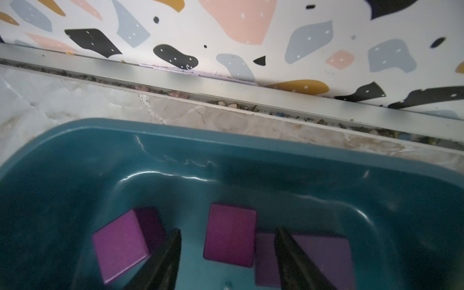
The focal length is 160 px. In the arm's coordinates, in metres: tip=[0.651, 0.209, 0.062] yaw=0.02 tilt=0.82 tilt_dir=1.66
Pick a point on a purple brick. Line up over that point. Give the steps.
Purple brick: at (229, 234)
Where the gripper would land: (230, 235)
Error right in the image ~ 0.000 m
Error up in the image ~ 0.001 m
Image right, in the arm's axes = (cos(yaw), sin(yaw)) = (cos(0.02), sin(0.02)) = (1.000, 0.020)
Image up, in the arm's axes = (-sin(yaw), cos(yaw)) = (-0.020, 1.000)
Move = error right * image right + error up * image up = 0.000 * (1.000, 0.020) + 0.001 * (-0.020, 1.000) = (0.000, 0.001) m
Goal = tip + move = (0.651, 0.209) + (0.000, 0.001) = (0.651, 0.210) m
Distance to move = sqrt(0.000**2 + 0.001**2) = 0.001 m
Lined up before moving (within 0.02 m)? 0.001 < 0.02, so yes
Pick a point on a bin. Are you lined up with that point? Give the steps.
Bin: at (251, 150)
Where the gripper would land: (230, 235)
Error right in the image ~ 0.013 m
Error up in the image ~ 0.040 m
Image right, in the arm's axes = (cos(yaw), sin(yaw)) = (cos(0.02), sin(0.02)) = (1.000, 0.020)
Image up, in the arm's axes = (-sin(yaw), cos(yaw)) = (-0.020, 1.000)
Move = error right * image right + error up * image up = 0.013 * (1.000, 0.020) + 0.040 * (-0.020, 1.000) = (0.012, 0.040) m
Goal = tip + move = (0.651, 0.209) + (0.012, 0.040) = (0.663, 0.249) m
Distance to move = sqrt(0.012**2 + 0.040**2) = 0.042 m
Lined up (within 0.02 m)? 0.042 >= 0.02, so no
